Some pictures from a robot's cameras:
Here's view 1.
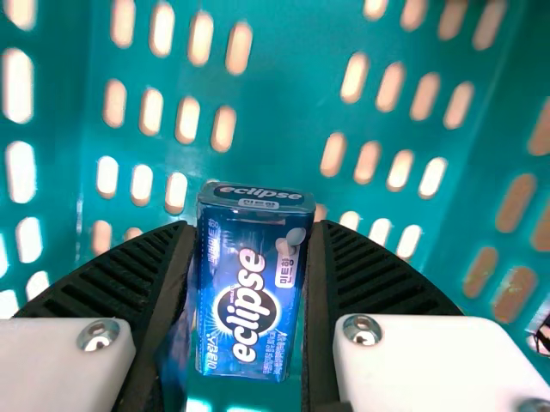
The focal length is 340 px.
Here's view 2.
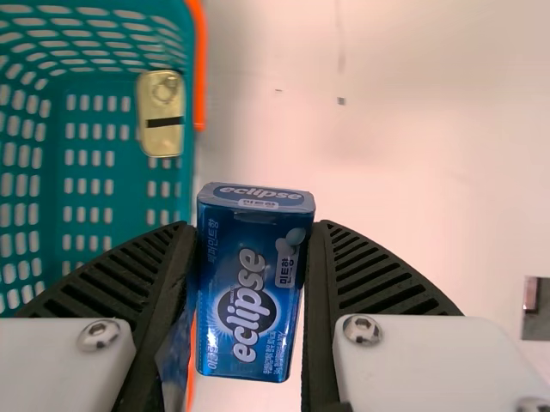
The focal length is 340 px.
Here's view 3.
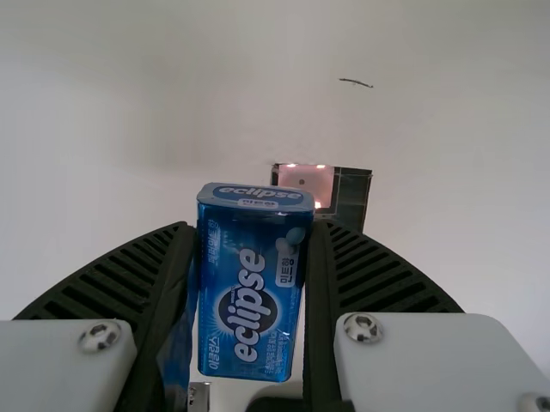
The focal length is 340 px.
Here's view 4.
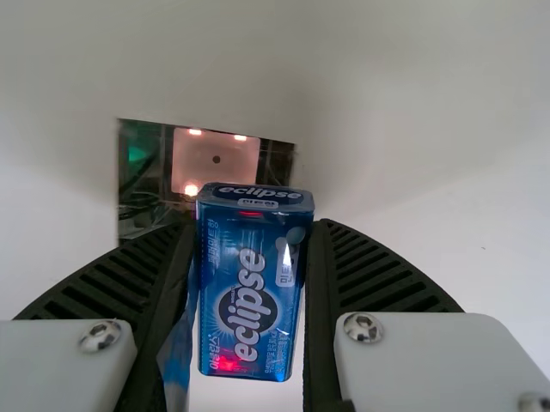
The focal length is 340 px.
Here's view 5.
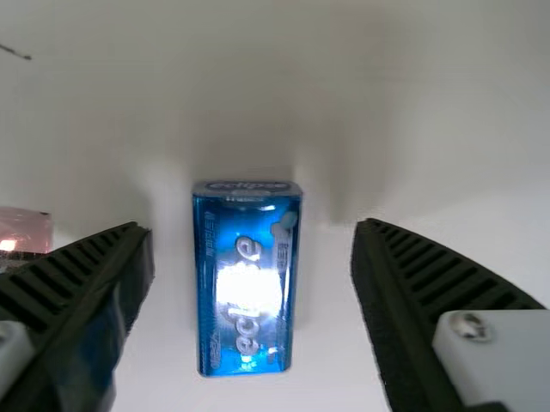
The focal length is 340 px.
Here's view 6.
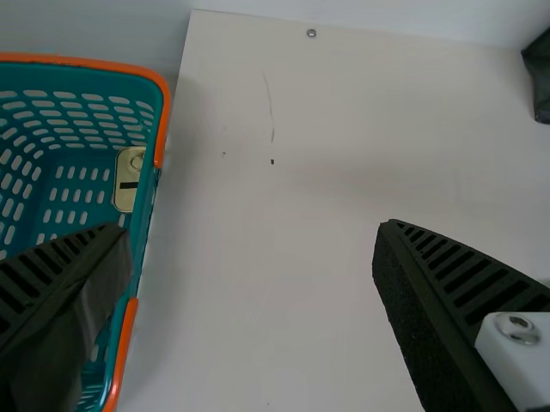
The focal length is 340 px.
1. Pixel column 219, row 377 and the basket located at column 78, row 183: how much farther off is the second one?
193 mm
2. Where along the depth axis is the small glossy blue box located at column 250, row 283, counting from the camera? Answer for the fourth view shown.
117 mm
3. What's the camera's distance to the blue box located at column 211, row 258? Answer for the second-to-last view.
115 mm
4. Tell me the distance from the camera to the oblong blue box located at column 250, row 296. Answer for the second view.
118 mm
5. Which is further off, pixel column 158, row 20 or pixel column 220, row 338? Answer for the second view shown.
Pixel column 158, row 20
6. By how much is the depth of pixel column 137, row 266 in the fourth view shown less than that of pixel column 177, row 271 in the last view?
259 mm
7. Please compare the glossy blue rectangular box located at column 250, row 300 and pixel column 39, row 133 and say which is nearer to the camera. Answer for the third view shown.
The glossy blue rectangular box located at column 250, row 300
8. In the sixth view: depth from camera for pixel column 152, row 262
354 mm
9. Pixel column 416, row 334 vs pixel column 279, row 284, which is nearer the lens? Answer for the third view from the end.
Pixel column 416, row 334
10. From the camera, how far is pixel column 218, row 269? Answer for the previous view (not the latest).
116 mm
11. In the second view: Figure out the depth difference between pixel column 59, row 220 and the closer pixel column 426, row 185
130 mm
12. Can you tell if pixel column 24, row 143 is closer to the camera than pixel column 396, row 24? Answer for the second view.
No
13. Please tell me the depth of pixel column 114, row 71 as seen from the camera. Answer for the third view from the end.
121 mm
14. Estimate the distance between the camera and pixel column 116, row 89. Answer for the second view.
434 mm
